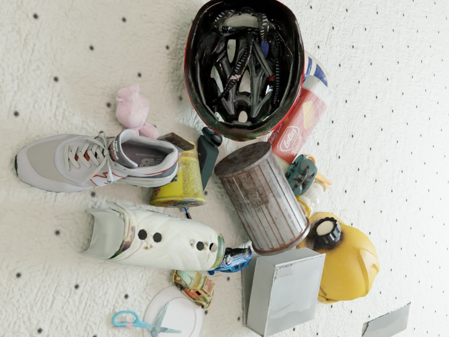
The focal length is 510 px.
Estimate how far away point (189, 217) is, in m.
0.966
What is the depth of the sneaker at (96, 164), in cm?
74.6
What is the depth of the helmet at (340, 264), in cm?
123.6
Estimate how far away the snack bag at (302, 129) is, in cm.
108.8
